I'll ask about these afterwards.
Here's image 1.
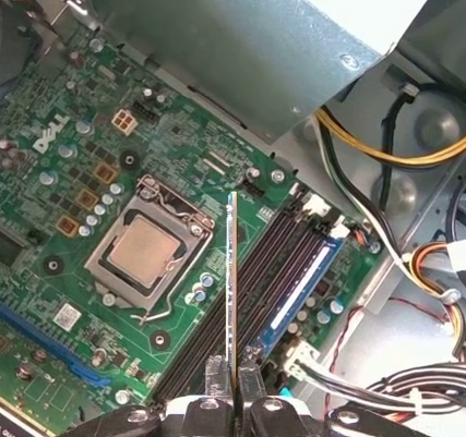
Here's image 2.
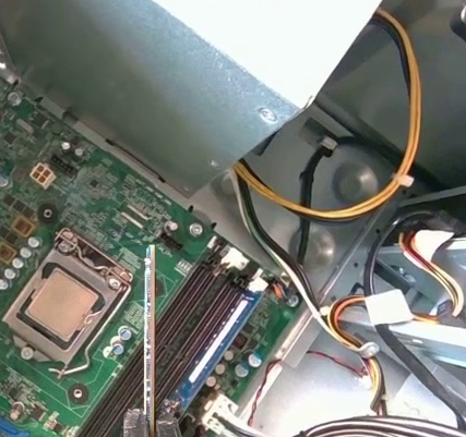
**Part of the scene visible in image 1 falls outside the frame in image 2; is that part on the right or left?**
left

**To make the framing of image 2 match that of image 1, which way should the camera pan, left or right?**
left

